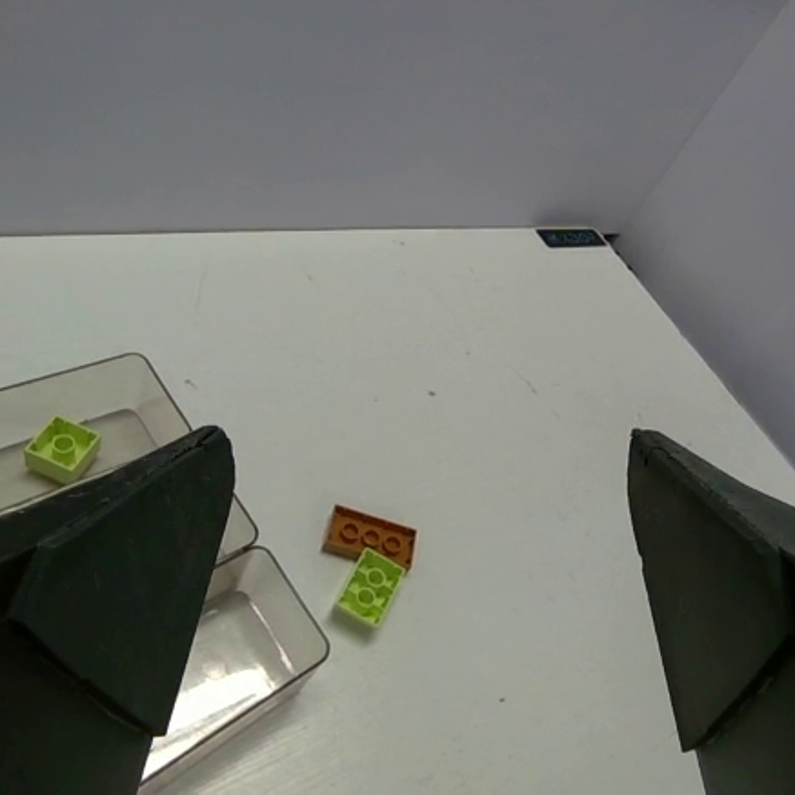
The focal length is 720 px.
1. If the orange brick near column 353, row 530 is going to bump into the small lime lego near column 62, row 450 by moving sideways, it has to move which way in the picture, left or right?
Left
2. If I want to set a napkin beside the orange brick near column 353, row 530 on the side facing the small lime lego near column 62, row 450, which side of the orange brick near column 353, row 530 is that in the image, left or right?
Left
